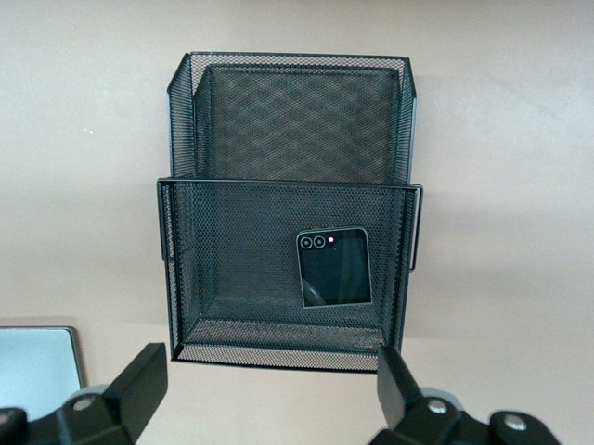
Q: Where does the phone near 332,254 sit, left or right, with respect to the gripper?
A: Pretty sure it's right.
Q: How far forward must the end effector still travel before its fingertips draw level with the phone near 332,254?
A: Estimated 24.9cm.
